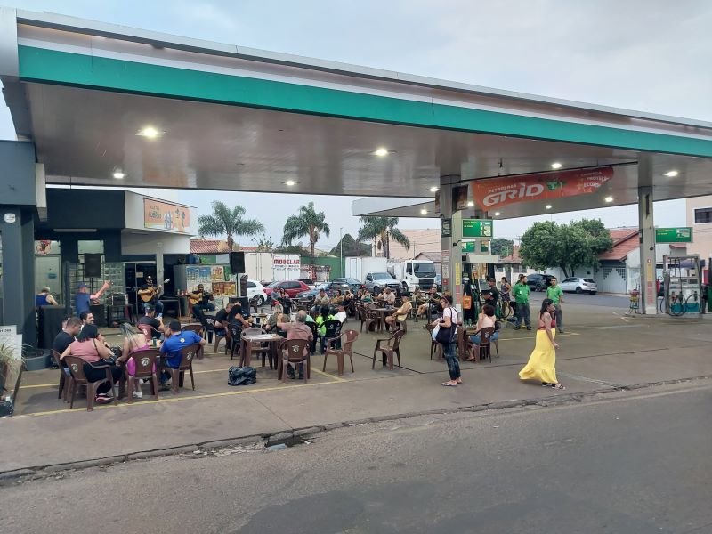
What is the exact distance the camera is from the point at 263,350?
1128 centimetres

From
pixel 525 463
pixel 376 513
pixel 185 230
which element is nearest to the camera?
pixel 376 513

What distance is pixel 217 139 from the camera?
13.0 m

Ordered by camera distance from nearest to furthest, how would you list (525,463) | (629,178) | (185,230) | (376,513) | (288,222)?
1. (376,513)
2. (525,463)
3. (629,178)
4. (185,230)
5. (288,222)

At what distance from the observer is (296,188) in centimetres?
2123

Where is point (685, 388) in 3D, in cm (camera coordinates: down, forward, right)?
(220, 998, 596)

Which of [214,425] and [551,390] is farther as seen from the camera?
[551,390]

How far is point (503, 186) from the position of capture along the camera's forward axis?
51.6 ft

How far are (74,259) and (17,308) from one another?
10.9 metres

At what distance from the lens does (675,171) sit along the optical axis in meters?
18.9

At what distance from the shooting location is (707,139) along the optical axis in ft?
52.6

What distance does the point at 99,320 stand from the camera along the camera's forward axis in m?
20.3

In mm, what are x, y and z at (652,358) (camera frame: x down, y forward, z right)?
(2110, 12773, 6867)

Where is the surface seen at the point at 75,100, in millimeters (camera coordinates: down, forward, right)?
(-2982, 9867, -5018)

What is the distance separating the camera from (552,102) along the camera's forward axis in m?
13.0

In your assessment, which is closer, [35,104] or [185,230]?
[35,104]

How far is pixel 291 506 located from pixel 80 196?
1804 centimetres

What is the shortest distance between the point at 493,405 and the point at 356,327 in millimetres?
10999

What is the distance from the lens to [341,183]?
20406 mm

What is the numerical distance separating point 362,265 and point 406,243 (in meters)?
15.7

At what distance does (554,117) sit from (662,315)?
13.2m

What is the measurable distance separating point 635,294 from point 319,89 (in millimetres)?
18614

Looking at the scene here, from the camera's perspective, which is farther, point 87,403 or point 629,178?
point 629,178
